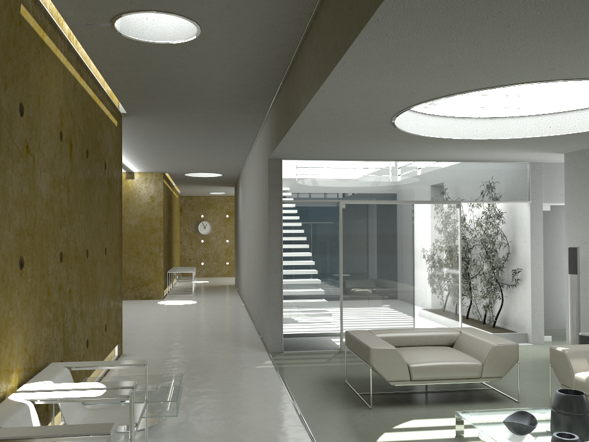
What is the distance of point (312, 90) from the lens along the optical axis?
14.9 ft

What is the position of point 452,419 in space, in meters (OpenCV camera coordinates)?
(1.39, 1.74, 5.02)

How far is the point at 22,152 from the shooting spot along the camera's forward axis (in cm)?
371

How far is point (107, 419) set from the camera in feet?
12.7

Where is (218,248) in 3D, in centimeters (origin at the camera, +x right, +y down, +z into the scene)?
(-303, 108, 2280)

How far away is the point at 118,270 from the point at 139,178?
7512 millimetres

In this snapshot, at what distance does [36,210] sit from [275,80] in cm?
309

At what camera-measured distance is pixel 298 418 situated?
5.02 m

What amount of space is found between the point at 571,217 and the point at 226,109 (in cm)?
475

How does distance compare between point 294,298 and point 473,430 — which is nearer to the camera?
point 473,430

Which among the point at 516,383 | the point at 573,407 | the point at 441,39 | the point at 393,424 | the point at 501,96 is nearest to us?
the point at 441,39

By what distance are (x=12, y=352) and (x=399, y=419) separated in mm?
3202

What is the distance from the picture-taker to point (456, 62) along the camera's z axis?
3620 mm

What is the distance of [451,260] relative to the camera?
27.2 feet

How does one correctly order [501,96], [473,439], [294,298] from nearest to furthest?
[473,439]
[501,96]
[294,298]

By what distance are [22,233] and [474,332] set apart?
4.56m

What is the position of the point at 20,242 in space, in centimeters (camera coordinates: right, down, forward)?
(-178, 14, 367)

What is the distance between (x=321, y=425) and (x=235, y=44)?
338cm

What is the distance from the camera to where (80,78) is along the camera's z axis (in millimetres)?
5387

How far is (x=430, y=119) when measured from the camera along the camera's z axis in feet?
20.6

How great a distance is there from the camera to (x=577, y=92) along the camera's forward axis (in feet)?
18.2

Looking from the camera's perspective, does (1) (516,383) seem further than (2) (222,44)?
Yes
